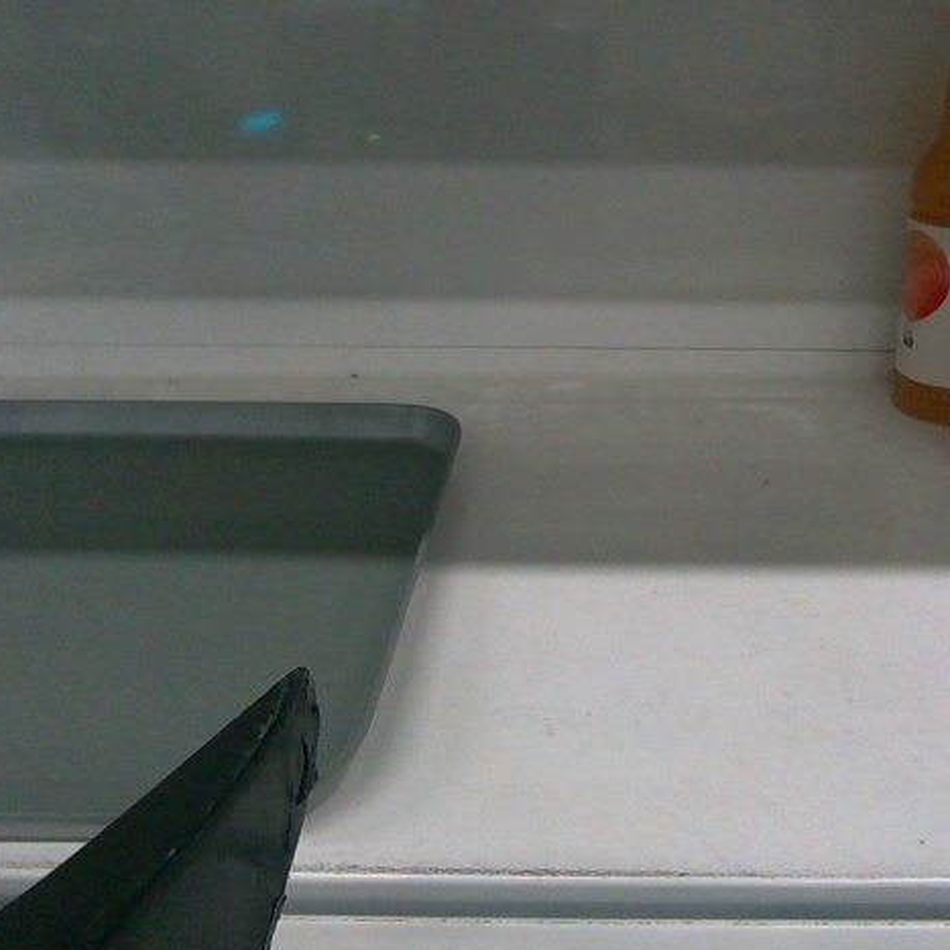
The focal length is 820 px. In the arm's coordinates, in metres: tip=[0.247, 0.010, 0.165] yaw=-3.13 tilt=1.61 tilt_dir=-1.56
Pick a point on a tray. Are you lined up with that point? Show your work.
Tray: pixel (68, 662)
Spot straight below the gripper: below the image
Error right in the image ≈ -0.189 m
Error up in the image ≈ 0.139 m
Image right, in the arm's axes = (cos(yaw), sin(yaw)) = (cos(-3.13), sin(-3.13)) = (-1.000, -0.012)
Image up, in the arm's axes = (-sin(yaw), cos(yaw)) = (0.012, -1.000)
Move = error right * image right + error up * image up = -0.189 * (-1.000, -0.012) + 0.139 * (0.012, -1.000) = (0.191, -0.137) m
Target = tip + move = (0.247, 0.010) + (0.191, -0.137) = (0.438, -0.127) m
Distance to move = sqrt(0.191^2 + (-0.137)^2) = 0.235 m
Lined up (within 0.02 m)? 0.235 >= 0.02, so no
